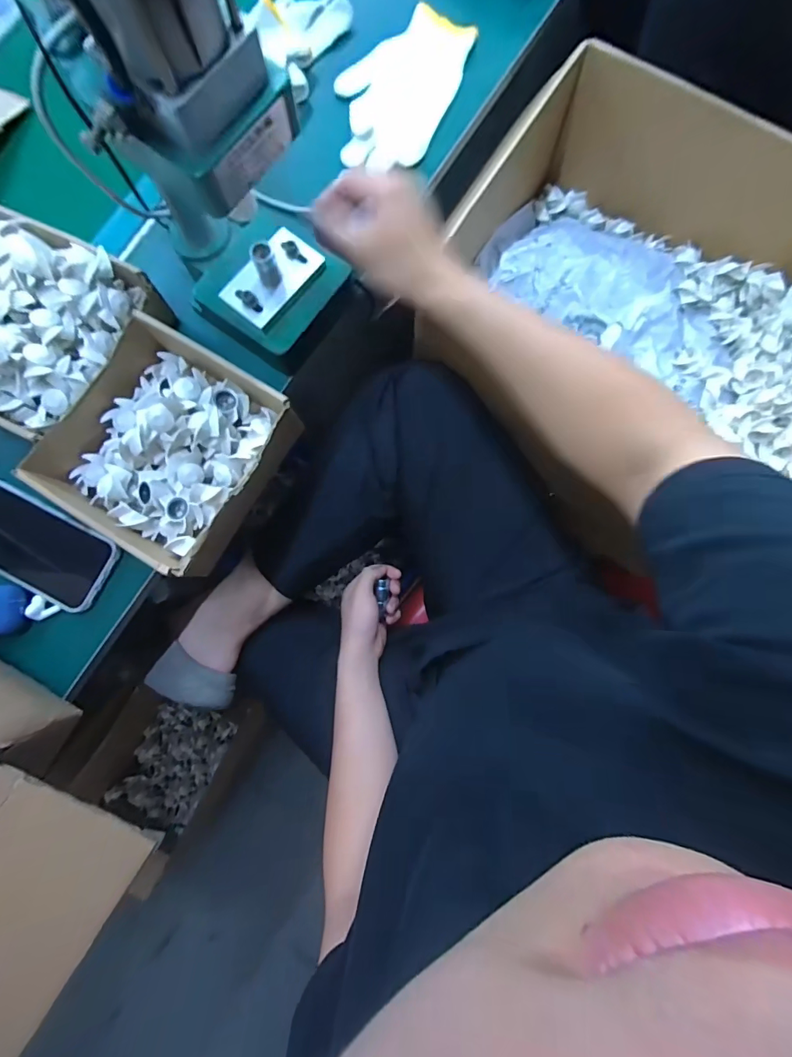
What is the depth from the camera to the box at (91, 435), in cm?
43.1
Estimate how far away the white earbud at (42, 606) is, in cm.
43.9
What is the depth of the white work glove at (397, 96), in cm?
53.6
